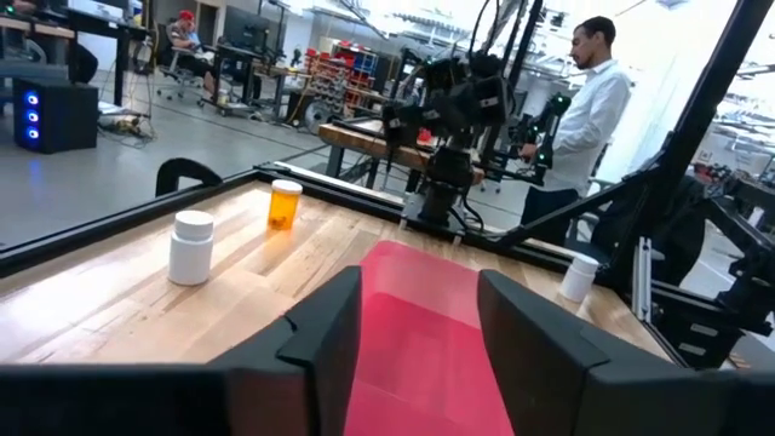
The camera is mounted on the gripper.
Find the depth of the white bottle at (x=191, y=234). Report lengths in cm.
39.0
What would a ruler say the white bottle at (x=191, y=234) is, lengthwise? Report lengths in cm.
7.9
